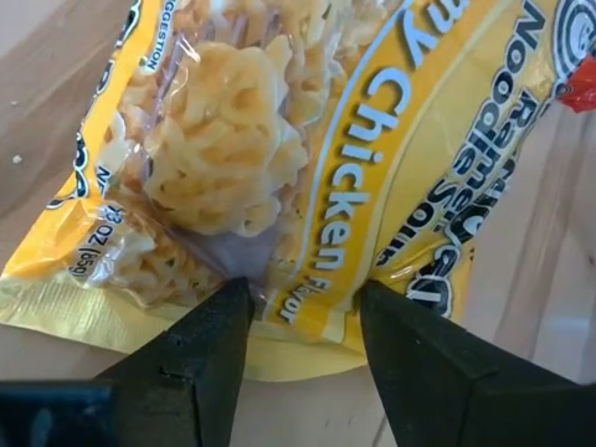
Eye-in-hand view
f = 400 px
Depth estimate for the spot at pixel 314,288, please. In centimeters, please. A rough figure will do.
about 10 cm
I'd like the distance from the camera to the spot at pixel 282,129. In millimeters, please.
about 77 mm
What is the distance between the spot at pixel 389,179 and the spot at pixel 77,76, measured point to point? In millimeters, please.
about 95 mm
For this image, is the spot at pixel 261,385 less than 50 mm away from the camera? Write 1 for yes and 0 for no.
0
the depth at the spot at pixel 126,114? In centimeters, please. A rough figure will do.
about 8 cm
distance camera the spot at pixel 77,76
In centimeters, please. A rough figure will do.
about 11 cm
